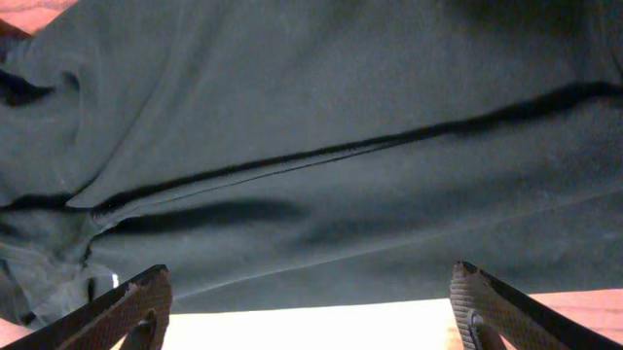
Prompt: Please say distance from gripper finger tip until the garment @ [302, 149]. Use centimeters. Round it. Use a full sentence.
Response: The garment @ [302, 149] is located 13 cm from the end effector's fingertips.

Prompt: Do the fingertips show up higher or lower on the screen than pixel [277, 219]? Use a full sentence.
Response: The fingertips are lower in the camera image.

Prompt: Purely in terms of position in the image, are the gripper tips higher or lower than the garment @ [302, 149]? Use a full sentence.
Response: In the image, the gripper tips appear lower than the garment @ [302, 149].

